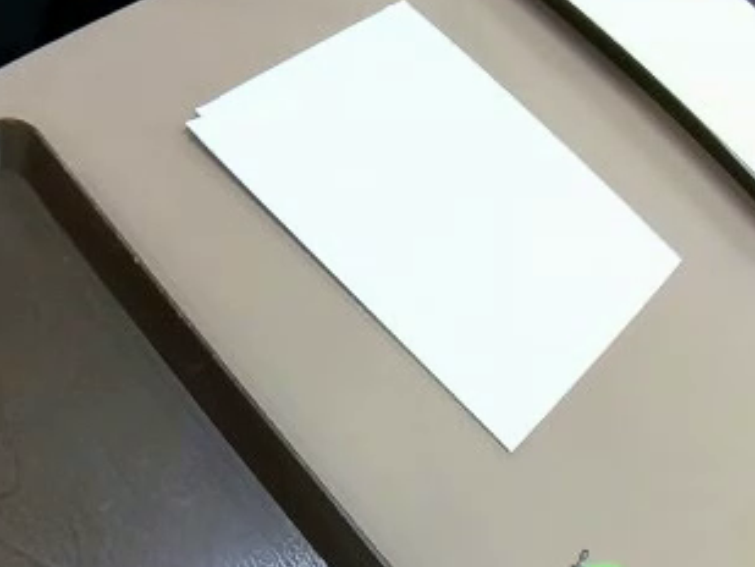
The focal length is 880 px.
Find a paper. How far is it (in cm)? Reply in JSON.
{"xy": [382, 145], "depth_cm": 60.0}
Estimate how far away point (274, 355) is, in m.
0.517
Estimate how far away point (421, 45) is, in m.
0.652
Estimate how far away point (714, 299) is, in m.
0.599
